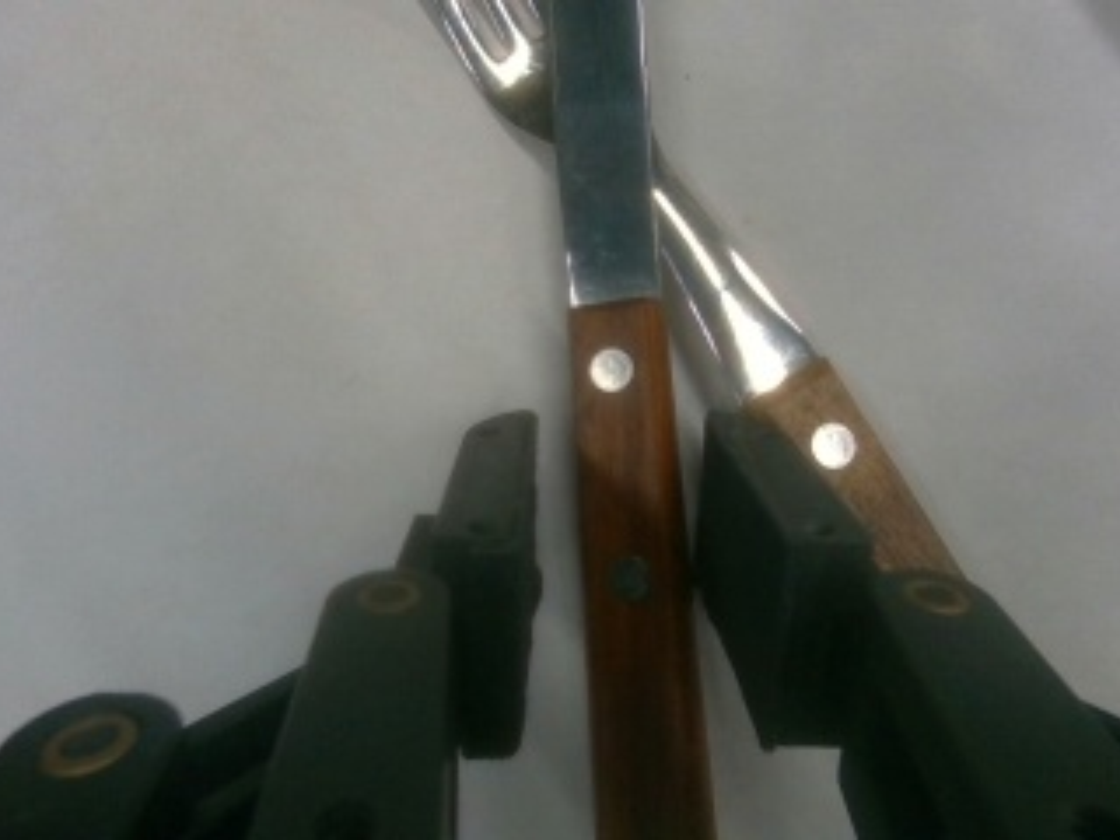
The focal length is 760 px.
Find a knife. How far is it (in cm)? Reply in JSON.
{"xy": [652, 789], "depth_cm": 8.4}
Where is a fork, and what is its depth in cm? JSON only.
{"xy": [785, 390], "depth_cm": 9.9}
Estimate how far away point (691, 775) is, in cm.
8.4
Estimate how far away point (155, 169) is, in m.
0.118
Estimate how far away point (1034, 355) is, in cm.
11.3
